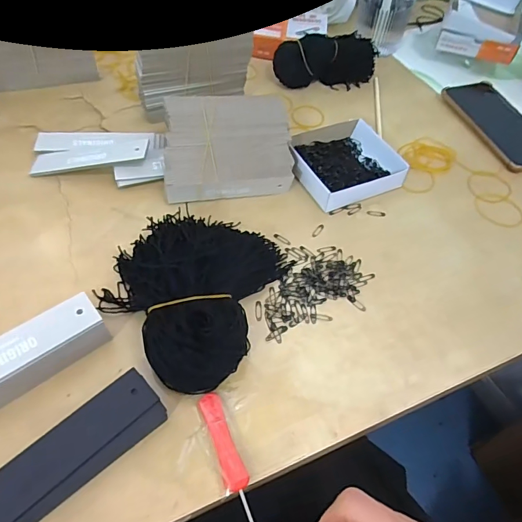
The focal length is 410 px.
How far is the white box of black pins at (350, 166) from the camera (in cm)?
46.3
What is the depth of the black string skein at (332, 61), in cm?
57.4
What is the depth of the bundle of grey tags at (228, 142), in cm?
43.4
